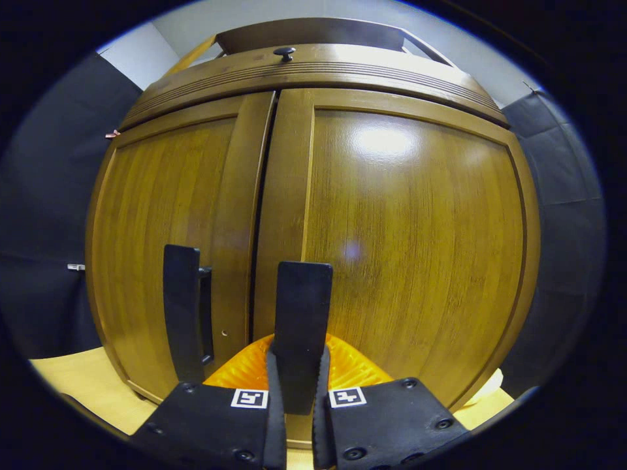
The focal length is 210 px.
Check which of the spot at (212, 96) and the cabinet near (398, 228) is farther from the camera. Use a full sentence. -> Comparing the cabinet near (398, 228) and the spot at (212, 96), the more distant object is the spot at (212, 96).
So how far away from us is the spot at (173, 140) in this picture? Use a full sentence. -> The picture puts the spot at (173, 140) at a depth of 162 mm.
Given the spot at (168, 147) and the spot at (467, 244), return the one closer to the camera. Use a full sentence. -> Between the spot at (168, 147) and the spot at (467, 244), the one closer to the camera is the spot at (467, 244).
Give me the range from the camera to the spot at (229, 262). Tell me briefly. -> The spot at (229, 262) sits 145 mm from the camera.
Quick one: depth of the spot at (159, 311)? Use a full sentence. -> By my estimate, the spot at (159, 311) is 147 mm from the camera.
